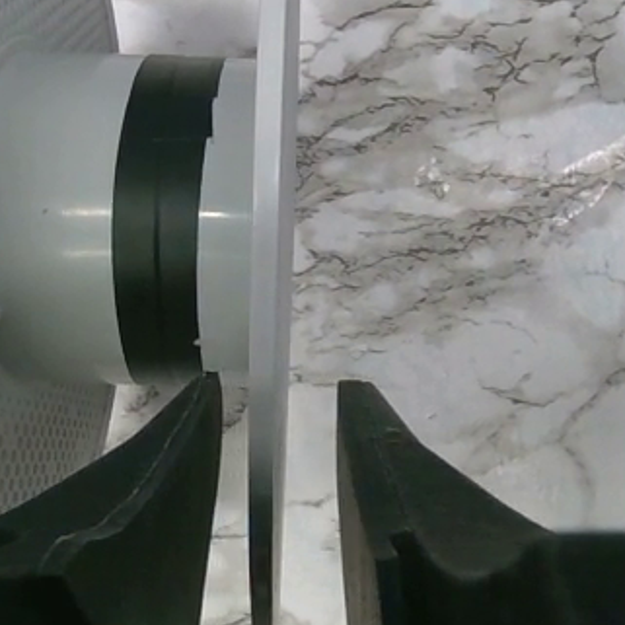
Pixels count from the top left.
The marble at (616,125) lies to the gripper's right.
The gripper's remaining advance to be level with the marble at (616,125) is 6.3 inches.
